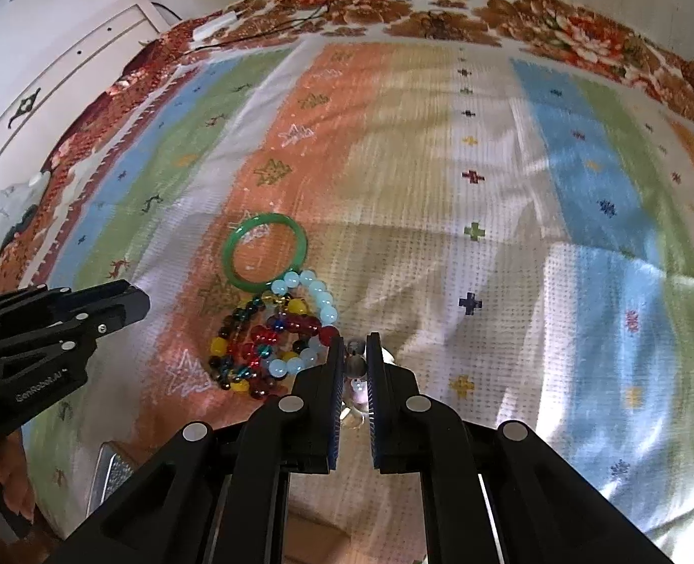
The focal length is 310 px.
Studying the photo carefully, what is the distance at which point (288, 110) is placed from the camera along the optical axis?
13.51 inches

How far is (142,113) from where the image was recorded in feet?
1.495

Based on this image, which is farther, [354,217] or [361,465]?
[354,217]

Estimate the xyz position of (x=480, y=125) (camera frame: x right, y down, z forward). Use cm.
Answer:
(14.2, -16.6, 27.8)

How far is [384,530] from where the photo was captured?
0.138 metres

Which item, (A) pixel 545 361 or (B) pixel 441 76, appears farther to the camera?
(B) pixel 441 76

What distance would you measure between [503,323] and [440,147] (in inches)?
6.99

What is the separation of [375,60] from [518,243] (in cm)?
36.1

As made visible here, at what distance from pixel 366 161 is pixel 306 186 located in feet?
0.201

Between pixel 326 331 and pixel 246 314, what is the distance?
0.211 feet

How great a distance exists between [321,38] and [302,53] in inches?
3.04

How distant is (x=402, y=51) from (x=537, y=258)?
40.5cm

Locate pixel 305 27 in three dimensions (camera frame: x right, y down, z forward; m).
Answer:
(-0.097, -0.552, 0.505)

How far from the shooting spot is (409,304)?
0.675 ft

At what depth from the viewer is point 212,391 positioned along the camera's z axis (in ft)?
0.648

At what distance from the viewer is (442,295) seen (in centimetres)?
20.4

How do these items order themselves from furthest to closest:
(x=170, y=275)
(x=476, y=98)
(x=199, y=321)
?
(x=476, y=98) → (x=170, y=275) → (x=199, y=321)

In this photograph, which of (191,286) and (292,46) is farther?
(292,46)

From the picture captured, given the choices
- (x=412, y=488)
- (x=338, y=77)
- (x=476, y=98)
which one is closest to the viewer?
(x=412, y=488)

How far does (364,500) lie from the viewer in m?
0.151

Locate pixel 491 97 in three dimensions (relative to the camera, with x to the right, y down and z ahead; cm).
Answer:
(17.7, -22.8, 30.4)

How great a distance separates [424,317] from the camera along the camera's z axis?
19.9 cm

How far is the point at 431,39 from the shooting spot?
41.2 cm
